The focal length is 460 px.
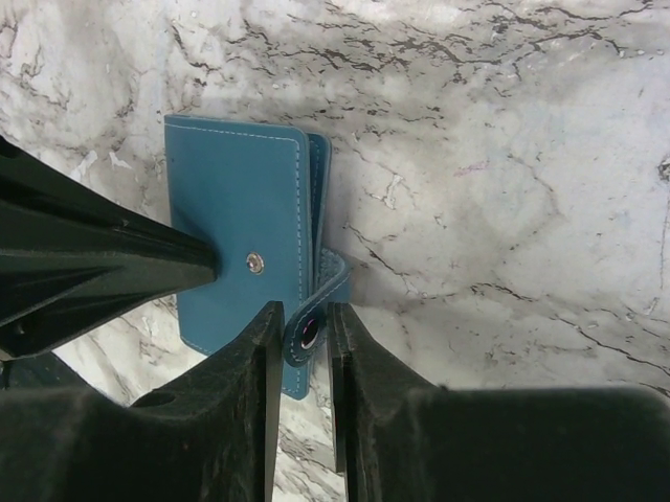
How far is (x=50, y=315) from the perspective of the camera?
0.168 metres

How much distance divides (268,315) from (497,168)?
0.079 meters

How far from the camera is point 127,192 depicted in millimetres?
233

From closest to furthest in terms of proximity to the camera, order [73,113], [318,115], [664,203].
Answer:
[664,203]
[318,115]
[73,113]

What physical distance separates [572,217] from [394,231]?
0.055m

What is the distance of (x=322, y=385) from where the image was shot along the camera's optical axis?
196 mm

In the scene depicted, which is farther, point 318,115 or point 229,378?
point 318,115

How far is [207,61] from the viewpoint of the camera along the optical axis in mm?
182

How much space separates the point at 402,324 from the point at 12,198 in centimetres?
13.6

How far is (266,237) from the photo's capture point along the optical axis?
0.539 feet

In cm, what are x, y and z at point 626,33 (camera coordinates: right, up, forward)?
(7.1, 5.3, 11.1)

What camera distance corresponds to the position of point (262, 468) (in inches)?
3.74

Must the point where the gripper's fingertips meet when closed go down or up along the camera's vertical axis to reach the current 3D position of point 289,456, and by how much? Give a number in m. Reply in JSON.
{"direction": "down", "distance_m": 0.081}

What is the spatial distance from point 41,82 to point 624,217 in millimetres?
286

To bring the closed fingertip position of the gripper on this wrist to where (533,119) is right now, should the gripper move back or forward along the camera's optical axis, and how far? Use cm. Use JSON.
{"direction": "back", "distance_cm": 2.2}

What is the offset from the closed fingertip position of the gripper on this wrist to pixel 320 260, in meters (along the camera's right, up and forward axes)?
(0.004, 0.016, 0.018)

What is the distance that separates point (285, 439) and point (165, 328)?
0.089m

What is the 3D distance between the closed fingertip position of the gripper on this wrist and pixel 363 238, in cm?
3.5

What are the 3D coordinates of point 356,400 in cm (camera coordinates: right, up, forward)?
(0.3, -2.3, 7.1)

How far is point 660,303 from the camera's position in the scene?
0.122 meters

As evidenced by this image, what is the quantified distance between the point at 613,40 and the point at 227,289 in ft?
0.492

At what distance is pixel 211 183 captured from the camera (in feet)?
0.567

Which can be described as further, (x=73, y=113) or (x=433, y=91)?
(x=73, y=113)

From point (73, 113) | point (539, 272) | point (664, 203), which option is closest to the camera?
point (664, 203)

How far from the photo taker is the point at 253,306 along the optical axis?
178 mm

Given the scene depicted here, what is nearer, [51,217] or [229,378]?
[229,378]

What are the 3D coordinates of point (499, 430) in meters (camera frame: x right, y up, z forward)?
(0.012, -0.013, 0.032)
